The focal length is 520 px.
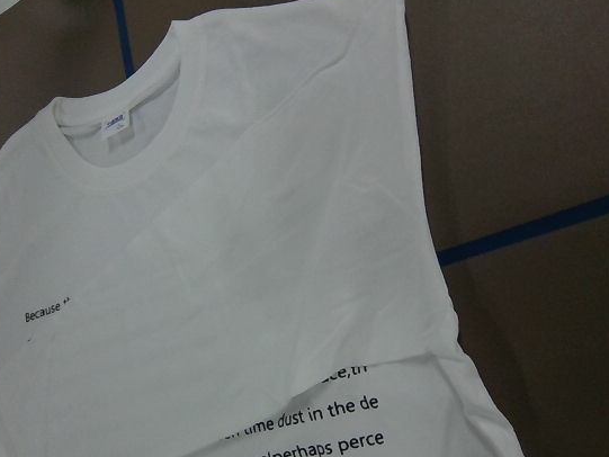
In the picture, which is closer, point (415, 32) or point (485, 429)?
point (485, 429)

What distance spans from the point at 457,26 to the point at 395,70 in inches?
2.00

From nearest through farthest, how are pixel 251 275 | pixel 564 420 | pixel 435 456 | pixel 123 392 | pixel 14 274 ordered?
pixel 564 420 → pixel 435 456 → pixel 251 275 → pixel 123 392 → pixel 14 274

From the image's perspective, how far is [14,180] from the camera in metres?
0.53

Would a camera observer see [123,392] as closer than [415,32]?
No

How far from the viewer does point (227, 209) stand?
1.328ft

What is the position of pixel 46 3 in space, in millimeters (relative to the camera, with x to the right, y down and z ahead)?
(-263, -230, 548)

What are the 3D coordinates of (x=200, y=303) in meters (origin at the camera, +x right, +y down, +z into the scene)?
(-0.079, 0.058, 0.402)

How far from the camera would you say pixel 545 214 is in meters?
0.30

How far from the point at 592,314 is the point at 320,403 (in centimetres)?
17.6

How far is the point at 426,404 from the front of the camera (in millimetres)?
313

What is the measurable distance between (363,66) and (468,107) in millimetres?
81

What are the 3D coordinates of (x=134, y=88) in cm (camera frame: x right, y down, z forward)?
(-15.0, -12.4, 47.1)

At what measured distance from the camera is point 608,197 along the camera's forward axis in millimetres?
291

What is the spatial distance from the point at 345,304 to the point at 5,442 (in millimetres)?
352

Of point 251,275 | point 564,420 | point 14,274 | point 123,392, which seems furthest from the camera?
point 14,274

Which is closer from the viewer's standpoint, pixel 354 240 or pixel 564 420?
pixel 564 420

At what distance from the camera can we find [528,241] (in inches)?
12.07

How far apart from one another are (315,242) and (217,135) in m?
0.13

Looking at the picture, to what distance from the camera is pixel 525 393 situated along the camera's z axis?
0.29 metres

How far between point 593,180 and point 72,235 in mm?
419

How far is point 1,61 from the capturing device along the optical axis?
1.860 feet

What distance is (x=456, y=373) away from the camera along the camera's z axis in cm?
29.8
